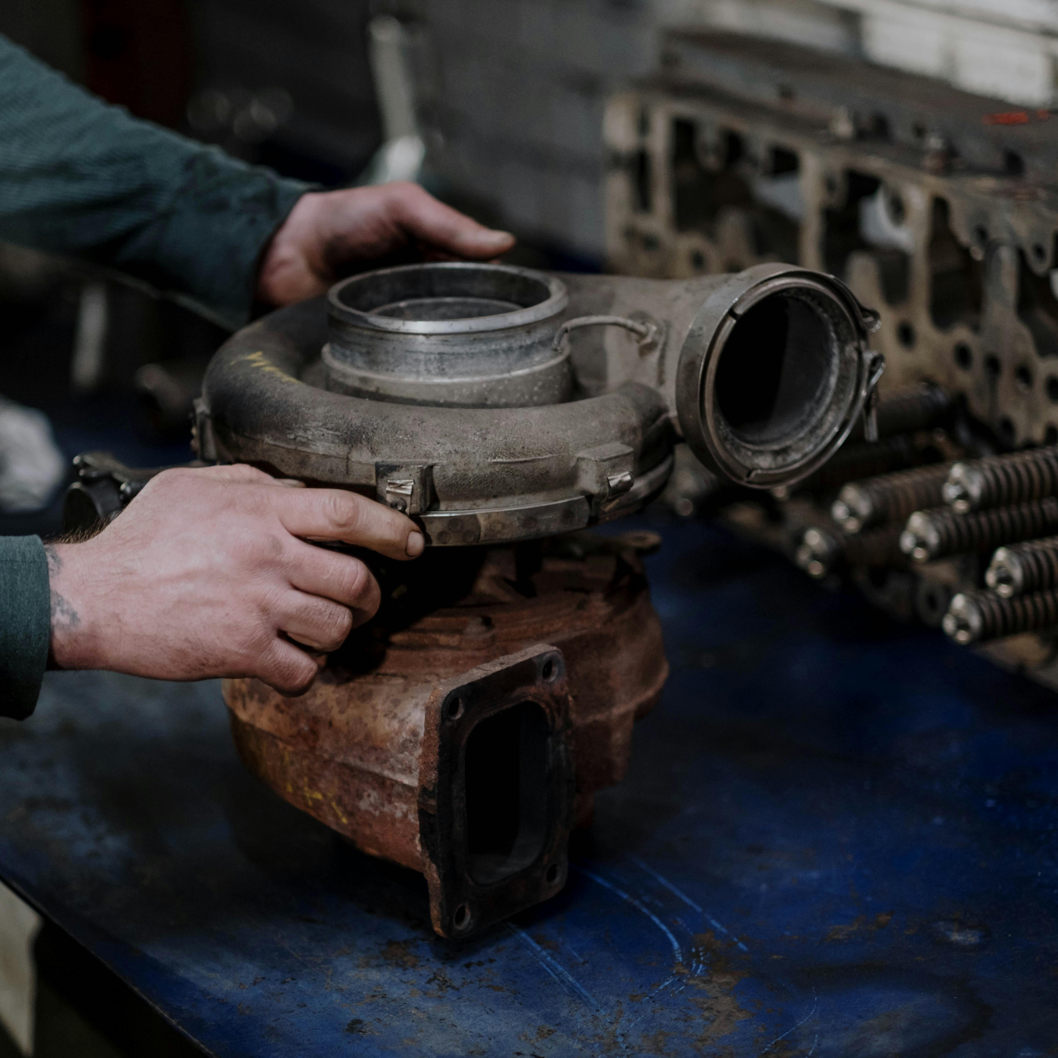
From where the picture was taken, the turbine housing located at (x=538, y=392) is about 112 cm away.
The distance between the lens and point (x=651, y=191) is 160 cm.
The image puts the valve spring located at (x=1022, y=476) at a depth of 125 cm.
The image puts point (x=449, y=351) at a depth of 110 cm.
